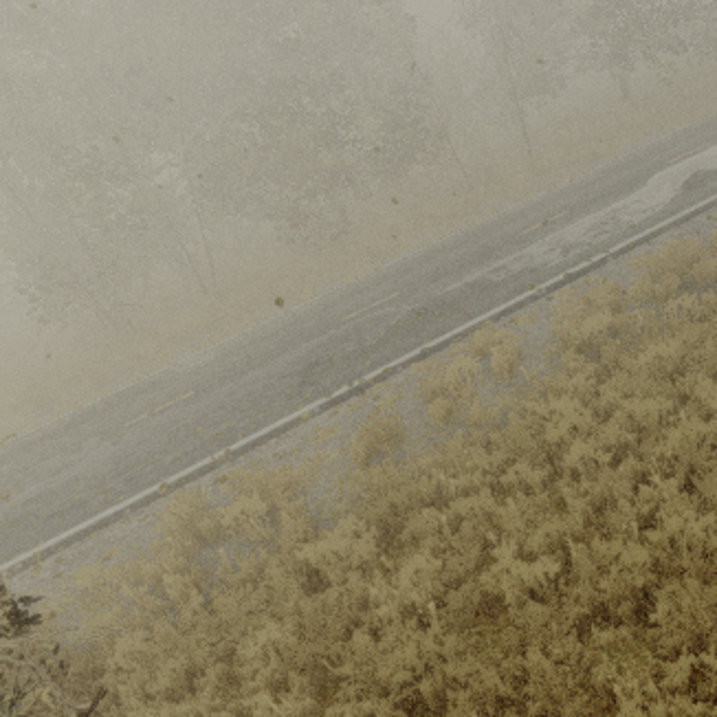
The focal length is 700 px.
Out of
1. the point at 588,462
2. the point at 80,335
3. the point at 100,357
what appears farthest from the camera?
the point at 80,335

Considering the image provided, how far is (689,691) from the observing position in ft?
17.0

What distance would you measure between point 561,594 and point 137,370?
16.3 meters

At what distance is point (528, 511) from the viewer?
23.7ft

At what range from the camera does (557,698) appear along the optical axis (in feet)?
17.9

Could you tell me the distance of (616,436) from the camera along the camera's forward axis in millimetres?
8061

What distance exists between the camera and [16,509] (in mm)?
13787

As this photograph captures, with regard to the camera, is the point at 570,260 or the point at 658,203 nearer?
the point at 570,260

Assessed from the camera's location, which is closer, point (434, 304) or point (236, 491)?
point (236, 491)

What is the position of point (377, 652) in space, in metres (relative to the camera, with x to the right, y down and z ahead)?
(0.22, 2.64, 6.46)

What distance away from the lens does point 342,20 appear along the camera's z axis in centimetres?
2633

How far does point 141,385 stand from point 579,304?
11.0 metres

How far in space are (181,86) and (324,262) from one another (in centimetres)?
705

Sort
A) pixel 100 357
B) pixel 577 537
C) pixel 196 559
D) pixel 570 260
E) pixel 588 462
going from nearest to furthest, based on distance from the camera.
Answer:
pixel 577 537 < pixel 588 462 < pixel 196 559 < pixel 570 260 < pixel 100 357

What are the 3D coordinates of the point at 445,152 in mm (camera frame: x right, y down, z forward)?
(3223, -7362, 24868)

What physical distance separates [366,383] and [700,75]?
2666cm

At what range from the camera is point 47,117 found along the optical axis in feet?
72.6

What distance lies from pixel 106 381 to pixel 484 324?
39.7 ft

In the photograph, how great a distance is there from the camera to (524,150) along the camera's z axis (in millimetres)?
27936

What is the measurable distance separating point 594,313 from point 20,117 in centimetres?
1890

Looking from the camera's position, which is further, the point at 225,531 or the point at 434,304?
the point at 434,304

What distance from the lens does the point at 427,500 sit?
8.79 meters
